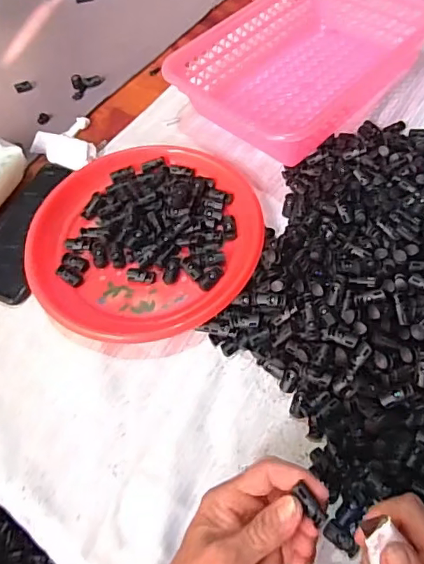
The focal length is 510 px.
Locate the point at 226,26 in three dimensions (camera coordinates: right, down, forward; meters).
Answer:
(0.016, -0.317, 0.597)

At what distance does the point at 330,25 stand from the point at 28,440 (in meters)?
0.610

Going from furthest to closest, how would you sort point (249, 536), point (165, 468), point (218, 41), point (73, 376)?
point (218, 41) → point (73, 376) → point (165, 468) → point (249, 536)

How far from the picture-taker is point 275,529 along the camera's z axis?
1.091ft

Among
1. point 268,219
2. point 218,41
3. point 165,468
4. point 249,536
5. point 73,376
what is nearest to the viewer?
point 249,536

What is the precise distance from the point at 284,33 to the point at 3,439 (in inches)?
22.20

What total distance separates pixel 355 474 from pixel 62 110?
532mm

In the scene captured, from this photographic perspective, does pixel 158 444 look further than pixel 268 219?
No

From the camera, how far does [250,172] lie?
0.570 meters

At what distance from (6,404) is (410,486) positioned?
0.339 metres

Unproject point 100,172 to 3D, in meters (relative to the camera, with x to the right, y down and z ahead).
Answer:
(-0.121, -0.122, 0.567)

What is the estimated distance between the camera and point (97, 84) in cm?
66.6

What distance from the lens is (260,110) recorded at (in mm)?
600

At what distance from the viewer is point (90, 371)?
485mm

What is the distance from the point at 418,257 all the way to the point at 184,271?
8.69 inches

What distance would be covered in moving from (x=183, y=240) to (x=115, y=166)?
0.128m

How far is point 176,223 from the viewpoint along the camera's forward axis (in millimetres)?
524

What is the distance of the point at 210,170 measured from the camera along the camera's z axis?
1.828ft

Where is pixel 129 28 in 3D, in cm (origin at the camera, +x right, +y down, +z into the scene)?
(-12.1, -36.9, 71.4)

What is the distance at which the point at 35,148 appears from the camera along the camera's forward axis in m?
0.598

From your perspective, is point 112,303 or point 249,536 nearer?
point 249,536

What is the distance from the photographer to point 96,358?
48.9cm

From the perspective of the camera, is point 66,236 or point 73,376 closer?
point 73,376
